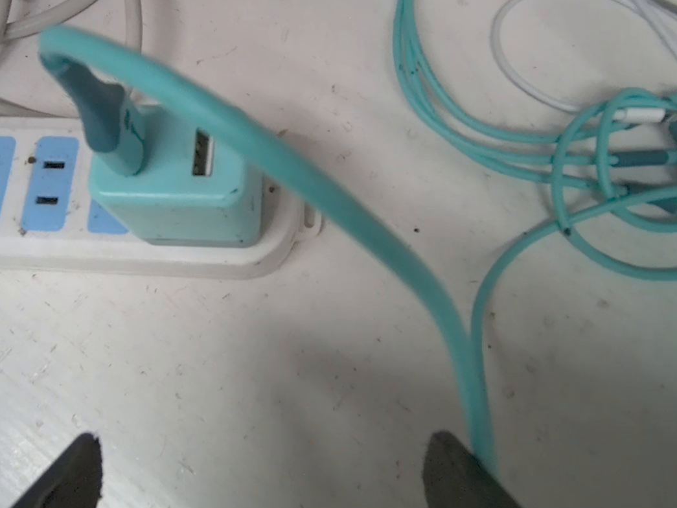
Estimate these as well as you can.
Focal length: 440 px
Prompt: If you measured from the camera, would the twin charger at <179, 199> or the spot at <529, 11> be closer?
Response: the twin charger at <179, 199>

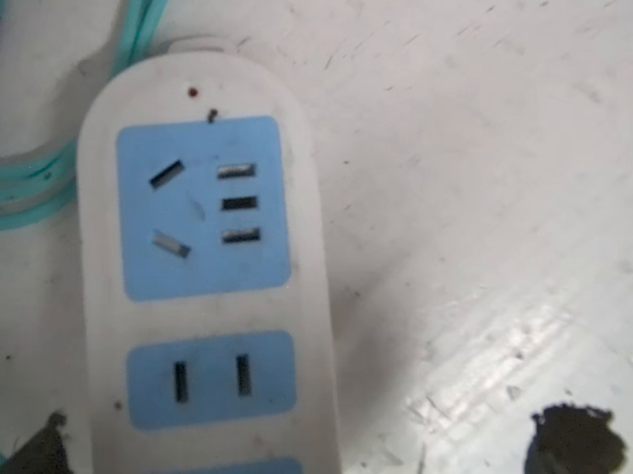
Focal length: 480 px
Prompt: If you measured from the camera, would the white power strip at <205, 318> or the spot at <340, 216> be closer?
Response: the white power strip at <205, 318>

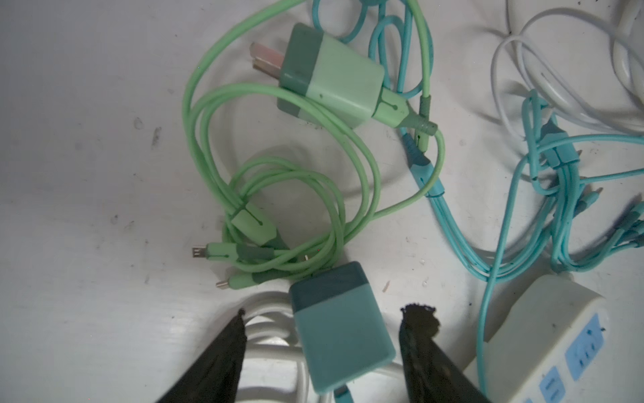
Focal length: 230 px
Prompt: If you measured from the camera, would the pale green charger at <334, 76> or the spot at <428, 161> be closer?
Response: the pale green charger at <334, 76>

